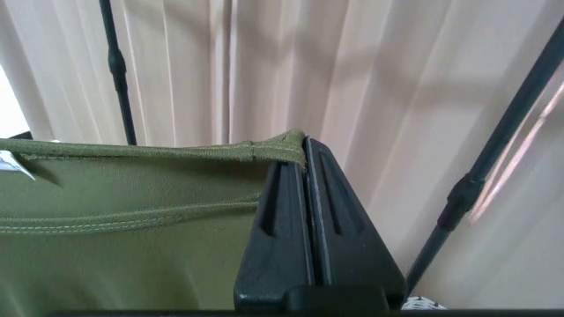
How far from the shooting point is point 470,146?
647mm

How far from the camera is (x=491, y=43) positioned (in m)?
0.530

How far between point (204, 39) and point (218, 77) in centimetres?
10.6

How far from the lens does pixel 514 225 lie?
71.8 cm

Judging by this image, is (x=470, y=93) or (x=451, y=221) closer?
(x=451, y=221)

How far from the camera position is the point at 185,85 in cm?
82.6

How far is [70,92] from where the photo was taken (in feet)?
3.462

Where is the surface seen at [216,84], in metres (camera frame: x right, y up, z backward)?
(-0.184, 0.210, -0.825)

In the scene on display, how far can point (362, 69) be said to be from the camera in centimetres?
65.0

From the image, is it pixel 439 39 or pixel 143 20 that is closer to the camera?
pixel 439 39

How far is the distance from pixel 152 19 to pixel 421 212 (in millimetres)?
924

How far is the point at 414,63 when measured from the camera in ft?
1.940

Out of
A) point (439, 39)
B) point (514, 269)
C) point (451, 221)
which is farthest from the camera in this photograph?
point (514, 269)

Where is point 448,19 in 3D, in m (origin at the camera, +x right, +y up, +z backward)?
(0.319, 0.261, -0.534)

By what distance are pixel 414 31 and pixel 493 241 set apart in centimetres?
60.1

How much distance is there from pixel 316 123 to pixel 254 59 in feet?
0.751

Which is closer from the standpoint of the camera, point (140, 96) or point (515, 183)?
point (515, 183)

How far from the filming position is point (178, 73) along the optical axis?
807mm

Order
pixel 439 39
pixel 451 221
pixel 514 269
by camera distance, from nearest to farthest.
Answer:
pixel 451 221 < pixel 439 39 < pixel 514 269

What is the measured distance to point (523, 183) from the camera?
2.152 ft

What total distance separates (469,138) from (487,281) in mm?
488

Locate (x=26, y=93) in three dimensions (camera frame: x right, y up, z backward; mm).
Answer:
(-1021, 258, -1138)

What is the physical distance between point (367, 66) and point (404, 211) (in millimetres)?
414
